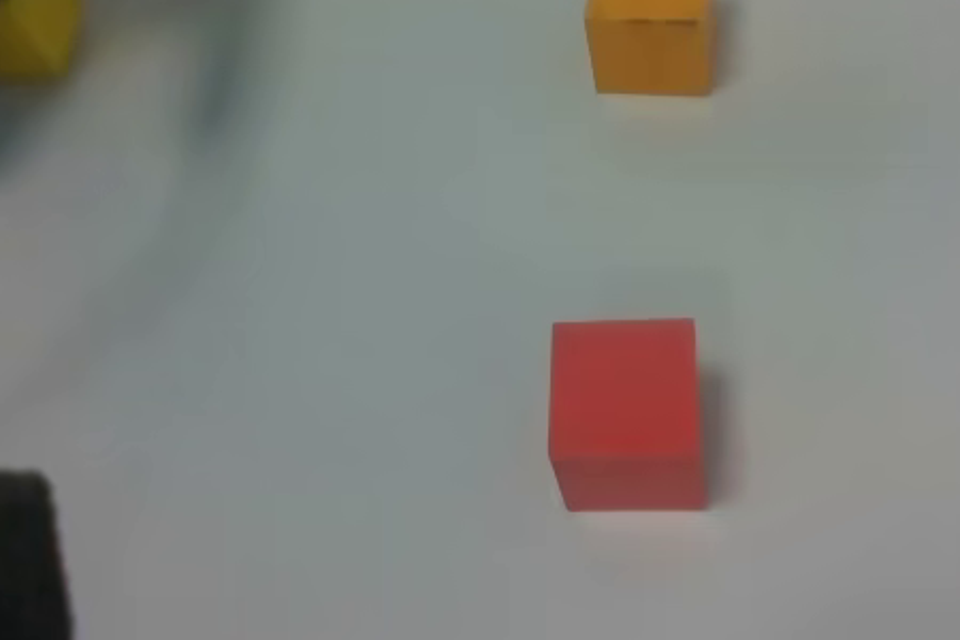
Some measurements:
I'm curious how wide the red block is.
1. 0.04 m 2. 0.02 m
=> 1
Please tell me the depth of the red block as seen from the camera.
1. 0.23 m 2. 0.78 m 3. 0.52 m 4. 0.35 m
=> 4
